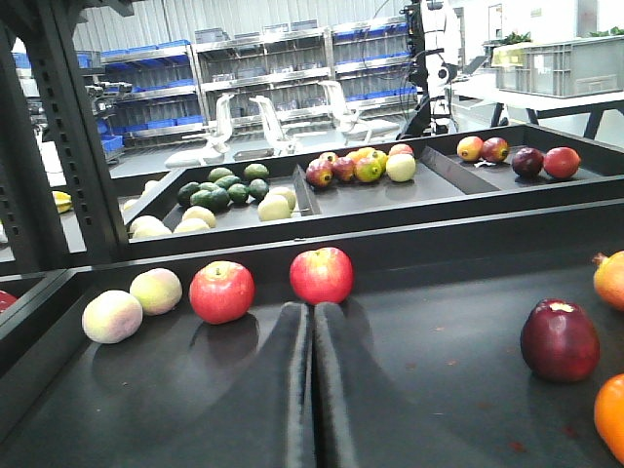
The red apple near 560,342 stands 8cm high.
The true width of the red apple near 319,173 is 7cm.
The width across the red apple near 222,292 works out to 10cm.
